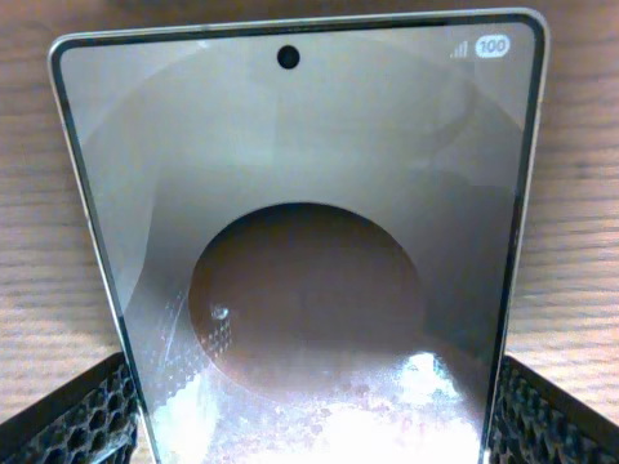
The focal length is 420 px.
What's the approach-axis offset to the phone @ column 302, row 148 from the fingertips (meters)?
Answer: 0.005 meters.
